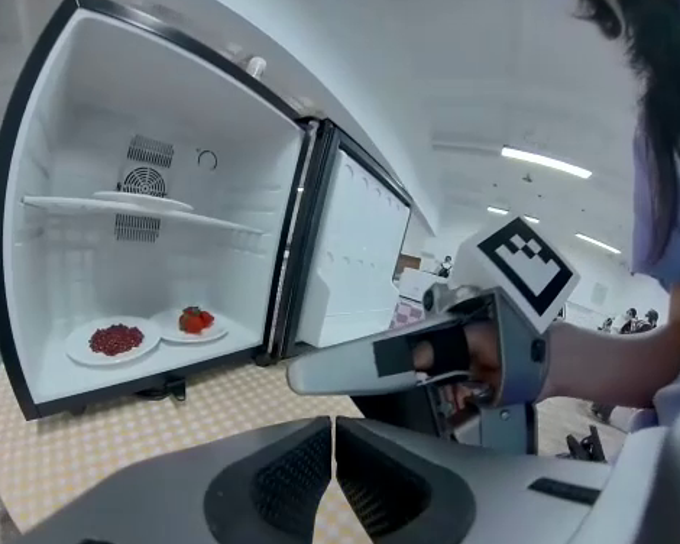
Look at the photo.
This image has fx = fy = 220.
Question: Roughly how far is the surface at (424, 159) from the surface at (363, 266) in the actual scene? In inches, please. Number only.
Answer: 149.6

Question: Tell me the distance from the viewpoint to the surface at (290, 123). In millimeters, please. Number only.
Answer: 353

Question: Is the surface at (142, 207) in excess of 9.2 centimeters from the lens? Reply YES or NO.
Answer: YES.

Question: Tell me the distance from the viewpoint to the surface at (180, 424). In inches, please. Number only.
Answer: 8.3

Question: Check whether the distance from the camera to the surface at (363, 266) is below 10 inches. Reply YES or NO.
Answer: NO.

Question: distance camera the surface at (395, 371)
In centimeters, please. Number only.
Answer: 10.5

